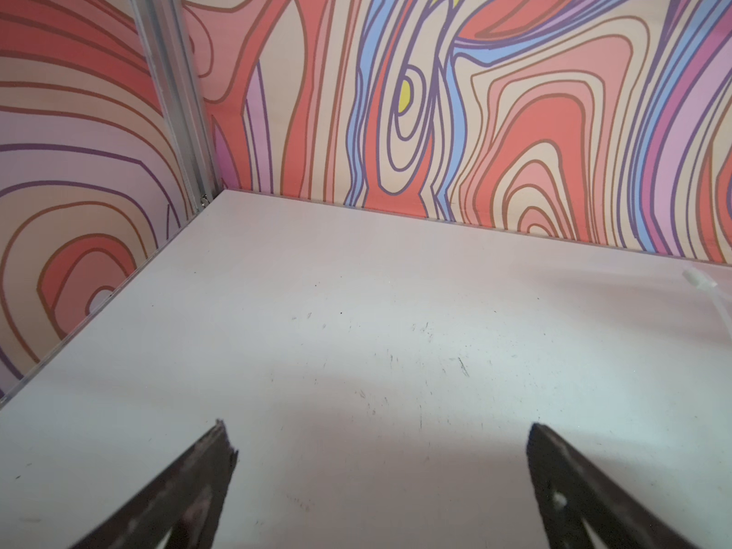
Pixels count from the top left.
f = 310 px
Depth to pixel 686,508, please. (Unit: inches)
7.4 inches
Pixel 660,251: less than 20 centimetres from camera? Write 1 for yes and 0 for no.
0
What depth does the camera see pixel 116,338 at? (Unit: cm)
25.3 centimetres
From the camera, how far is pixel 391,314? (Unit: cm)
28.9 centimetres
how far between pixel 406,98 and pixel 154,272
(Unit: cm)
32.7 centimetres
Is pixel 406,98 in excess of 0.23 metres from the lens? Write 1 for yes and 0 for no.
1
